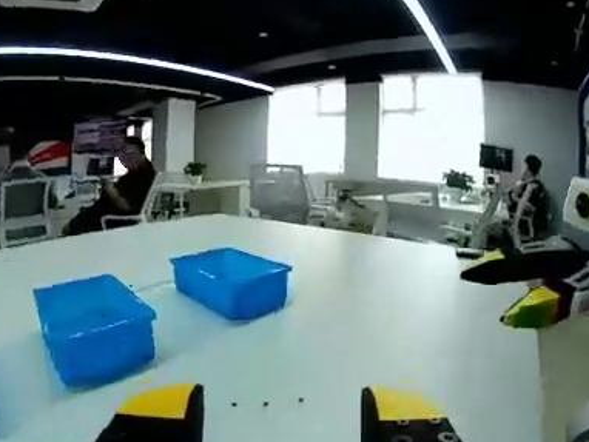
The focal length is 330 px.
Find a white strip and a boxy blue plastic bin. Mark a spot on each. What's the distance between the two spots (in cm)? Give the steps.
White strip: at (80, 53), depth ~ 280.0 cm
Boxy blue plastic bin: at (241, 284), depth ~ 40.9 cm
Difference across the image ~ 313.6 cm
Depth difference = 280.0 - 40.9 = 239.1 cm
Straight-line distance = sqrt(difference across the image**2 + depth difference**2) = sqrt(313.6**2 + 239.1**2) = 394.4 cm
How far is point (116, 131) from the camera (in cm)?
289.3
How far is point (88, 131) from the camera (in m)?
2.796
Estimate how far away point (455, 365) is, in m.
0.295
